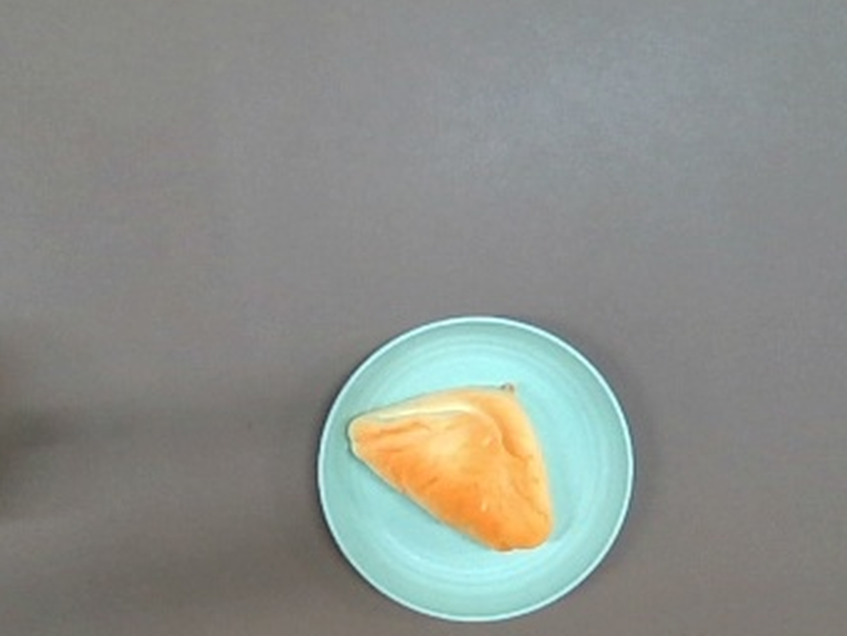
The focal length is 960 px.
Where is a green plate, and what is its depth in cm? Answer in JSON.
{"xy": [584, 470], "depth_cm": 61.8}
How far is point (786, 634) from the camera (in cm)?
64.7
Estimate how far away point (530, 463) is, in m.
0.603
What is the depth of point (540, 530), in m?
0.611
